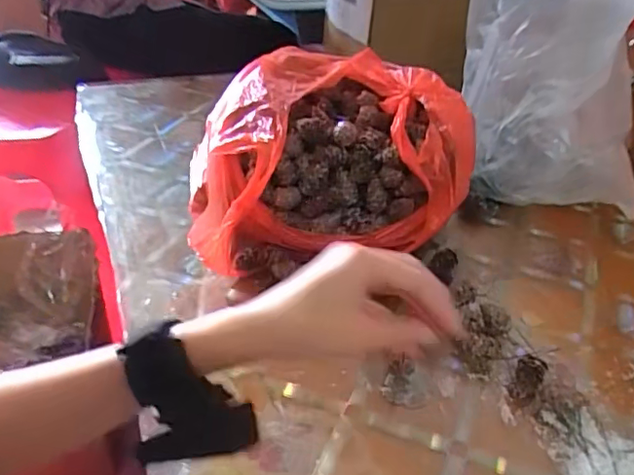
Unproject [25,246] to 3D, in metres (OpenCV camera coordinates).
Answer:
(-0.474, 0.015, 0.896)

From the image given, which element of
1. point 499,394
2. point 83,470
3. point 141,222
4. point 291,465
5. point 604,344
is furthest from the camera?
point 83,470

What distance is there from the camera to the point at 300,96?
1.847 ft

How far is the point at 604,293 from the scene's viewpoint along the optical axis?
0.572m

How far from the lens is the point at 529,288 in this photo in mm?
570

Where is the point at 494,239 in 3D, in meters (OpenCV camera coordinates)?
(0.201, 0.003, 0.632)

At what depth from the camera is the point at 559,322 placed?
532mm

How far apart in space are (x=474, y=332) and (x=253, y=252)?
0.218 meters

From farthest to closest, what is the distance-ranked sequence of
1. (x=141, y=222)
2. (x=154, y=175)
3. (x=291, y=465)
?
(x=154, y=175) → (x=141, y=222) → (x=291, y=465)

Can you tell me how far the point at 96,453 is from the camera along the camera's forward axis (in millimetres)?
874

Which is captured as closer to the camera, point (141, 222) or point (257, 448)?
point (257, 448)

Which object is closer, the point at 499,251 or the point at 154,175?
the point at 499,251

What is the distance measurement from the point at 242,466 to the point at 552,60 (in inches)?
20.45

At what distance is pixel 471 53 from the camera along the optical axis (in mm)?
702

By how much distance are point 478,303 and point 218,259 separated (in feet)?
0.818

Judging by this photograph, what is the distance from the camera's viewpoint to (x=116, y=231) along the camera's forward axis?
0.581 metres

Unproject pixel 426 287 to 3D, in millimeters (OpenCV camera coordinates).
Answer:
(62, 28, 315)

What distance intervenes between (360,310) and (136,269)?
1.030 feet

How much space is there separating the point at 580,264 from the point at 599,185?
10.1cm

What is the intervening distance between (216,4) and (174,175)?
50.83 inches

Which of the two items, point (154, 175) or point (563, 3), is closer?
point (563, 3)

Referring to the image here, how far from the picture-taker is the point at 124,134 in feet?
2.487

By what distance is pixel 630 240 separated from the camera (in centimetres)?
64.7
